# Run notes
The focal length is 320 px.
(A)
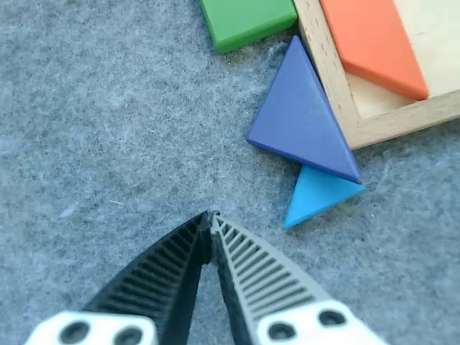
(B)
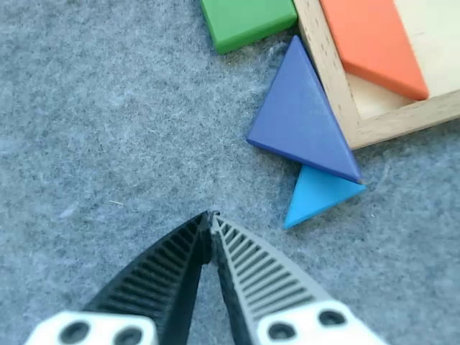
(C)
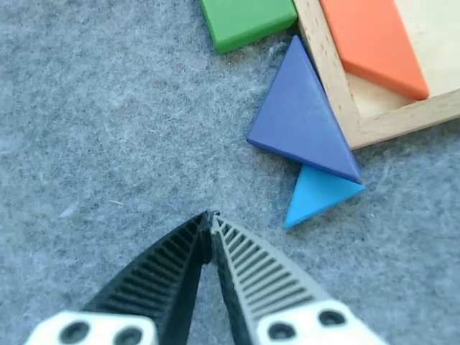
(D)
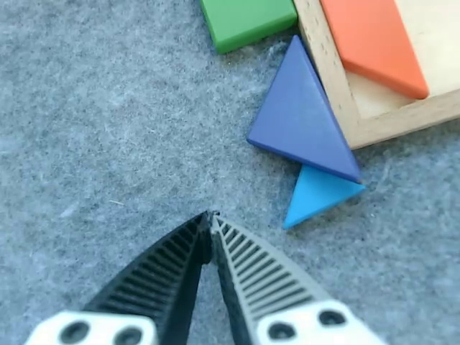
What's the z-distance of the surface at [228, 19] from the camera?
Roughly 13.4 cm from the viewpoint.
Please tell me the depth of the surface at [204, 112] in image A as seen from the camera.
The depth is 14.2 cm.
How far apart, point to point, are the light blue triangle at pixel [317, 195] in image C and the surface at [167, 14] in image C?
I get 10.5 cm.
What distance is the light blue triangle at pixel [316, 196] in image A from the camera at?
The light blue triangle at pixel [316, 196] in image A sits about 12.2 cm away.
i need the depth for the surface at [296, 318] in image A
About 7.4 cm.
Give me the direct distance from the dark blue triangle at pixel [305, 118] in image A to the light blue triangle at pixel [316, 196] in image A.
approx 2.9 cm
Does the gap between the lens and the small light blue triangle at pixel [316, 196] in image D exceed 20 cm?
No
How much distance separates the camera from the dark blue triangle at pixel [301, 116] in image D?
The camera is 12.1 cm from the dark blue triangle at pixel [301, 116] in image D.
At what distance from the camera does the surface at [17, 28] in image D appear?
16.1 cm or so.
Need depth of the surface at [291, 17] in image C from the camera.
I'd estimate 13.1 cm.
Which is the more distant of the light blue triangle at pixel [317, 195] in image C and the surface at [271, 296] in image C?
Looks like the light blue triangle at pixel [317, 195] in image C.
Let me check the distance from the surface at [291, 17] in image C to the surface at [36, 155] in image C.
Roughly 12.9 cm in a straight line.
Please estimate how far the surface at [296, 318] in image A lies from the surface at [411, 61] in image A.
roughly 10.1 cm
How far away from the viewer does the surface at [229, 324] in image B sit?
The surface at [229, 324] in image B sits about 13.1 cm away.
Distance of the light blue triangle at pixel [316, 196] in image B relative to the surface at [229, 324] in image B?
roughly 6.2 cm
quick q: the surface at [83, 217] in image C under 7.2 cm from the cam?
No
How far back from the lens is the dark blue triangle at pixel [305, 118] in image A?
Roughly 12.0 cm.
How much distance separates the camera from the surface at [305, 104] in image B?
Depth: 12.2 cm.
